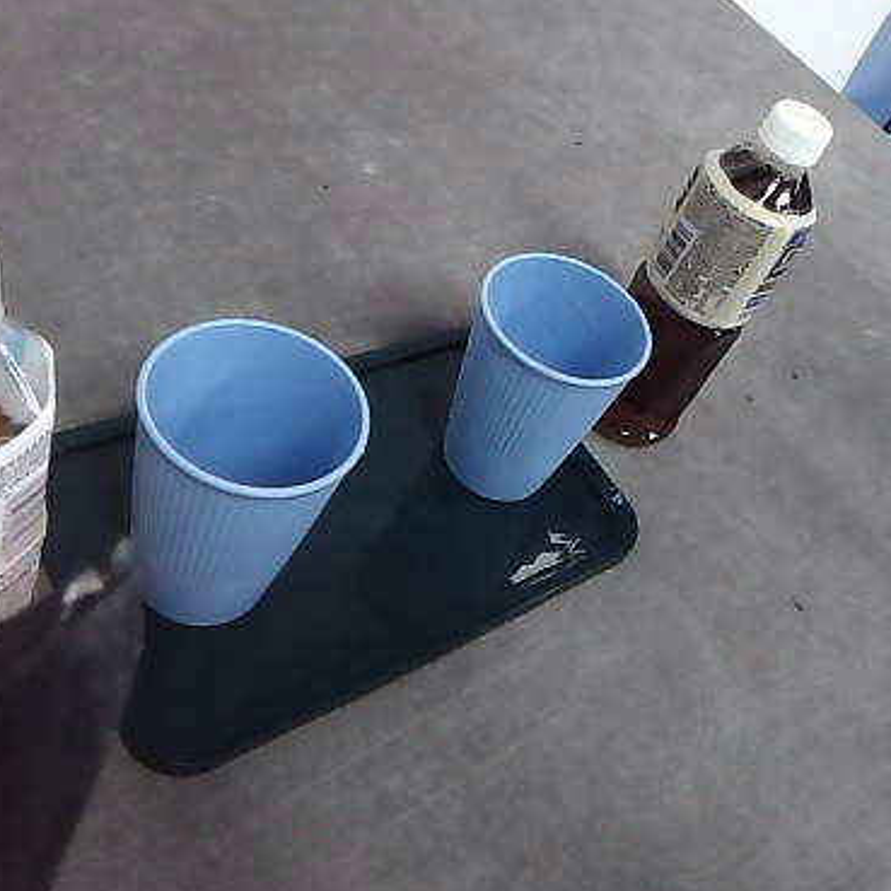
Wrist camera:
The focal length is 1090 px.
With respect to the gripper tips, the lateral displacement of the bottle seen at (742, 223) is 9.0 cm to the right.
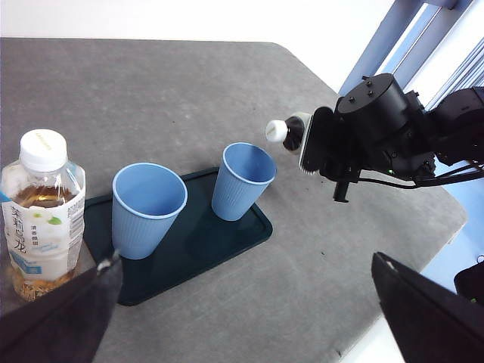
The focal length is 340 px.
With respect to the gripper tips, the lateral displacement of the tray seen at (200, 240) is 6.9 cm to the left.
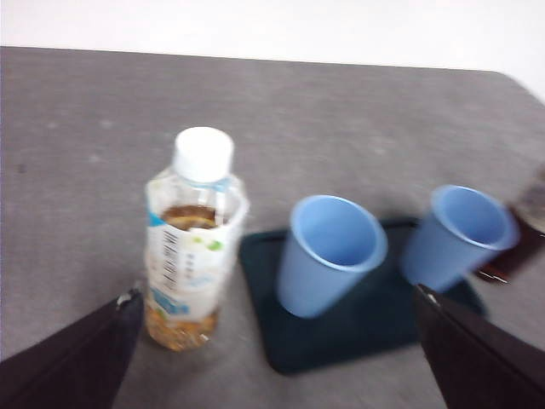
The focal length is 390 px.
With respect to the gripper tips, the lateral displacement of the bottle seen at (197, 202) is 5.0 cm to the left.
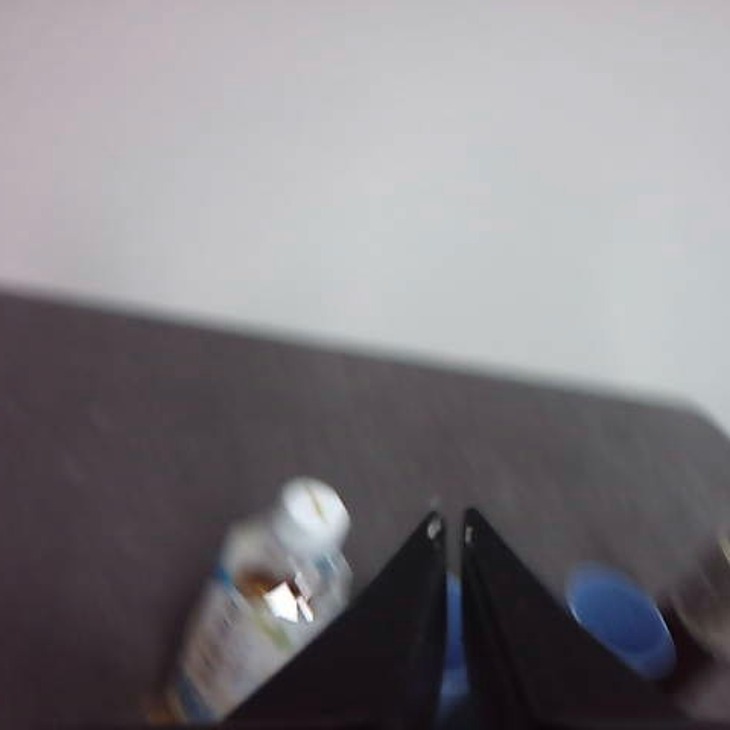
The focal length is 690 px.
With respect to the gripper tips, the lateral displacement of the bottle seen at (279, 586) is 8.2 cm to the left.
